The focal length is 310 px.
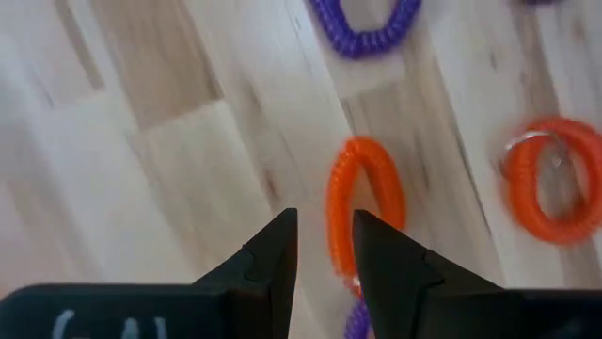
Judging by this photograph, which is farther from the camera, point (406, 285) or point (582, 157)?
point (582, 157)

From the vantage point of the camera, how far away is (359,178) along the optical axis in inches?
4.97

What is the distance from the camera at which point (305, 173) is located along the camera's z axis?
0.420 feet

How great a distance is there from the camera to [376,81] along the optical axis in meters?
0.124

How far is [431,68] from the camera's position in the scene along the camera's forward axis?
123mm

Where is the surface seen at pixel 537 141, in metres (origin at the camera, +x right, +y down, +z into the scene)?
(0.098, -0.013, 0.125)

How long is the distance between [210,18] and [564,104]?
15.0 cm

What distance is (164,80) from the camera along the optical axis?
122 mm

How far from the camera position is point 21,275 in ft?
0.430

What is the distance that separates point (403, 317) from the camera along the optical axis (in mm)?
68

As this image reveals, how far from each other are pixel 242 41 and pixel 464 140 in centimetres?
10.0

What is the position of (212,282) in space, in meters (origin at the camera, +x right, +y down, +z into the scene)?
(-0.017, 0.021, 0.057)

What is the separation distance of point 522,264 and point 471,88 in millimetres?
82

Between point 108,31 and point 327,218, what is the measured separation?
0.376ft

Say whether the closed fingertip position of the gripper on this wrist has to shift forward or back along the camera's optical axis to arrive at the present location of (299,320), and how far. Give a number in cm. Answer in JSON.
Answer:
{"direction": "forward", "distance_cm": 2.7}

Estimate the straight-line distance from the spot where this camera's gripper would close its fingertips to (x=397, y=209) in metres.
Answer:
0.032

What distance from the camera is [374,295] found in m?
0.085

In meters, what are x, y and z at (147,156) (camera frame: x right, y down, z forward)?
(-0.065, -0.007, 0.126)

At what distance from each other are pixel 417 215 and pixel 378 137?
0.038 metres

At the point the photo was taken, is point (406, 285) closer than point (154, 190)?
Yes

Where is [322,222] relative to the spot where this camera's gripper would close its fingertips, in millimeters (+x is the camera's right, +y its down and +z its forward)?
(-2, 2, 21)

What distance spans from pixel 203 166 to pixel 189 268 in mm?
46

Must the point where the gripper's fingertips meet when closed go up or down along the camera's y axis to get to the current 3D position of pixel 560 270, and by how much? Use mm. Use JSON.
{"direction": "down", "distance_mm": 25}

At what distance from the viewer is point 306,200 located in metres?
0.129

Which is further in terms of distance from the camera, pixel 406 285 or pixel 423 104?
pixel 423 104
